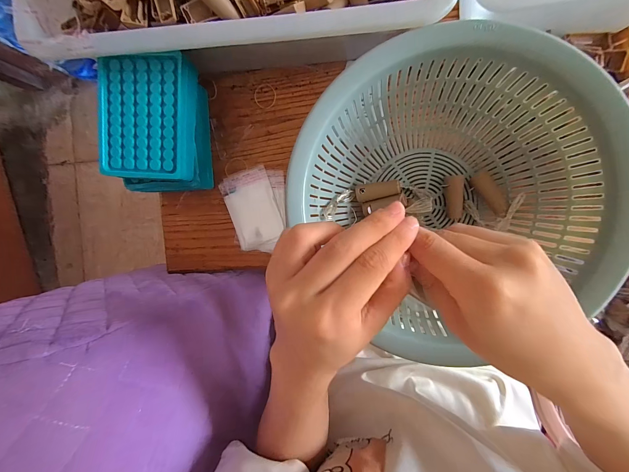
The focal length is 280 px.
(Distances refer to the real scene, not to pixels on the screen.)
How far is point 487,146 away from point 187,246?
15.77 inches

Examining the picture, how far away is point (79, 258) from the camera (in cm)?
99.1

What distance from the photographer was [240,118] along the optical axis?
0.376 meters

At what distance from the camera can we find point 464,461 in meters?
0.225

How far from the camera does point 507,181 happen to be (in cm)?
31.7

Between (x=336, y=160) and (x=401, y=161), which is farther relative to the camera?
(x=401, y=161)

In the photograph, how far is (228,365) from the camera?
0.320 metres

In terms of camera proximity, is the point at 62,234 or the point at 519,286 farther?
the point at 62,234

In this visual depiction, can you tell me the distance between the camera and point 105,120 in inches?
11.95

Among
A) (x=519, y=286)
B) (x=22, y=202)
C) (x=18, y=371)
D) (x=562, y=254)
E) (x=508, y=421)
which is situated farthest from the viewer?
(x=22, y=202)

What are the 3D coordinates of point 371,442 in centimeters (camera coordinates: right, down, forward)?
(5.4, 19.4, 26.7)

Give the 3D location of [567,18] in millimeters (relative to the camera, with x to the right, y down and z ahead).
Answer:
(260, -224, 284)

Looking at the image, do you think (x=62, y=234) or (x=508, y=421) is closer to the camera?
(x=508, y=421)

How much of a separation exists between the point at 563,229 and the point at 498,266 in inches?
8.00

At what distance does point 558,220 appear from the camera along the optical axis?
27.7cm

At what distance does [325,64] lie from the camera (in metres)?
0.348

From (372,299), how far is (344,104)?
0.599 feet

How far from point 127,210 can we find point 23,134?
1.445 ft

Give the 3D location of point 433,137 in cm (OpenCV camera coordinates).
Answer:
(14.2, -11.8, 33.4)

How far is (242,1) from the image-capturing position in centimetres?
25.8

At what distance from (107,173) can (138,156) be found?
39 mm

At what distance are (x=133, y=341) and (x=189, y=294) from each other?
3.56 inches

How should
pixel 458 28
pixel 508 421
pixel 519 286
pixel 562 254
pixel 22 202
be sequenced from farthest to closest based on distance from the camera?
1. pixel 22 202
2. pixel 508 421
3. pixel 562 254
4. pixel 458 28
5. pixel 519 286
